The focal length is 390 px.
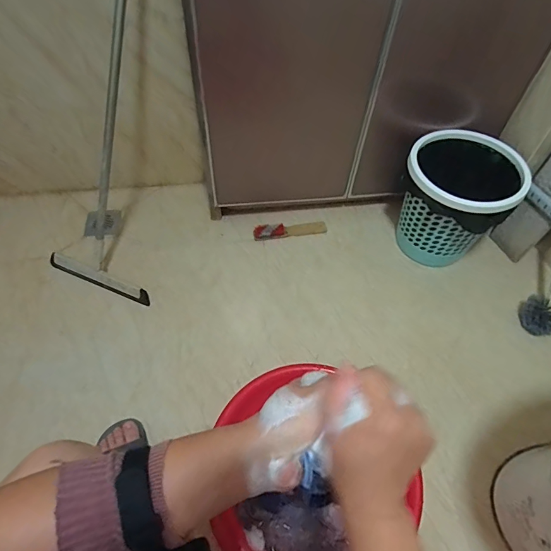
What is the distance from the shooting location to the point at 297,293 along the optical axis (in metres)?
1.006

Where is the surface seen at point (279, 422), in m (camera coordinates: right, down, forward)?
(0.003, 0.120, 0.317)

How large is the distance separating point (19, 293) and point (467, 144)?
46.82 inches

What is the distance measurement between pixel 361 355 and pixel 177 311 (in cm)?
46.0

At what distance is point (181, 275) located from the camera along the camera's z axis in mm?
1011

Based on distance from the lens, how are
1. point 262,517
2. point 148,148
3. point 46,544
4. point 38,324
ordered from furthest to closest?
point 148,148 > point 38,324 > point 262,517 > point 46,544

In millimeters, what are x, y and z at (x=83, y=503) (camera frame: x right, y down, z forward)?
(-135, 160, 272)

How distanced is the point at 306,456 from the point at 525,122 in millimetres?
992

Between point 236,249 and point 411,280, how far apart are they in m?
0.479

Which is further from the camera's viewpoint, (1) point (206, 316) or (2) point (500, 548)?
(1) point (206, 316)

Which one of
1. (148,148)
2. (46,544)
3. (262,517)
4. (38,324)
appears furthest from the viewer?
(148,148)

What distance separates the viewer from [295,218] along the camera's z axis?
1150 millimetres

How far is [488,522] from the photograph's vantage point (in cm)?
72.0

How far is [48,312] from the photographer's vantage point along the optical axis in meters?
0.961

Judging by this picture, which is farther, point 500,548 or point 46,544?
point 500,548

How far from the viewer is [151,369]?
2.861 ft

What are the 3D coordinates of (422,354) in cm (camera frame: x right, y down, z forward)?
(35.1, 18.8, 92.7)

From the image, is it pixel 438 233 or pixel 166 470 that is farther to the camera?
pixel 438 233

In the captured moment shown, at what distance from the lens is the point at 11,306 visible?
3.168 feet

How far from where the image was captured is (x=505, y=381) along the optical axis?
88.7cm

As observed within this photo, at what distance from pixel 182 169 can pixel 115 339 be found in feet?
1.865

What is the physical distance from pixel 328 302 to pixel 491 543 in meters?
0.568

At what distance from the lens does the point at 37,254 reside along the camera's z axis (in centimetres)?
107.2
